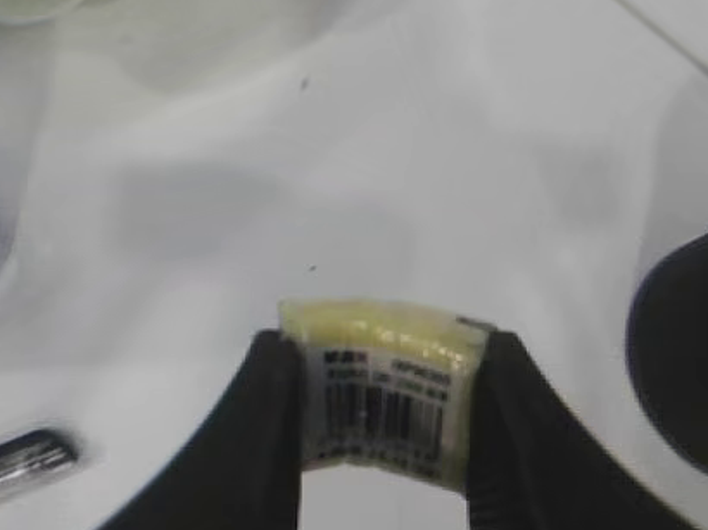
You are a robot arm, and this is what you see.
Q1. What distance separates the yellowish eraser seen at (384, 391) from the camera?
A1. 11.3 cm

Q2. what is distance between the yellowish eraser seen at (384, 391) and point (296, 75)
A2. 19.1 cm

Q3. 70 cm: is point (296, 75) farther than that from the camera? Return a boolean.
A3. false

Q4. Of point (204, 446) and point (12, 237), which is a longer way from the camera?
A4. point (12, 237)

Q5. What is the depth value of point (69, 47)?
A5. 27.8 cm

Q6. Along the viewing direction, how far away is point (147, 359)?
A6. 25.9 cm

